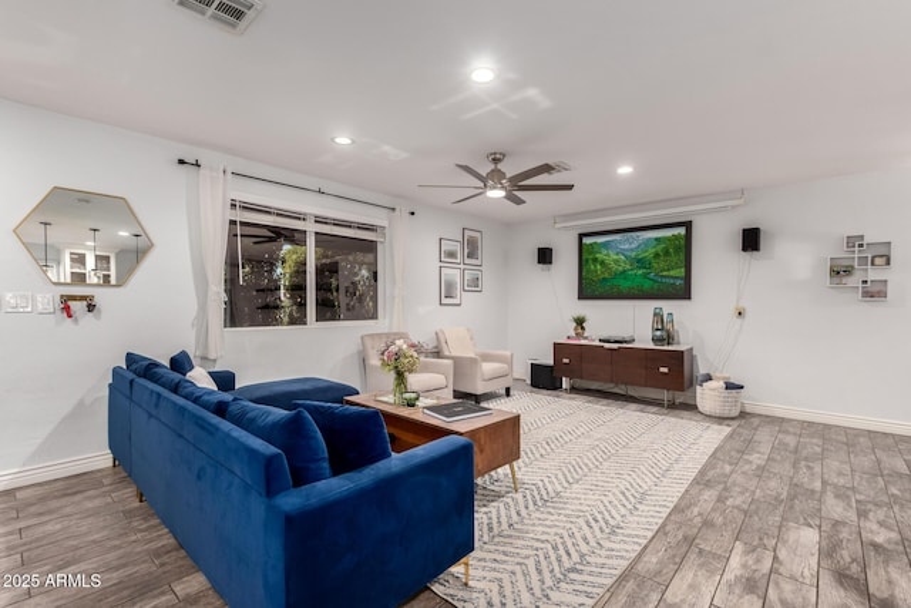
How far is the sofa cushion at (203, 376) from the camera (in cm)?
299.3
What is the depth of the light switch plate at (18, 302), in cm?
299.6
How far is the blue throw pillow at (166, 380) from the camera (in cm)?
245.5
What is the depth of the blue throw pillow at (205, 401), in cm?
195.1
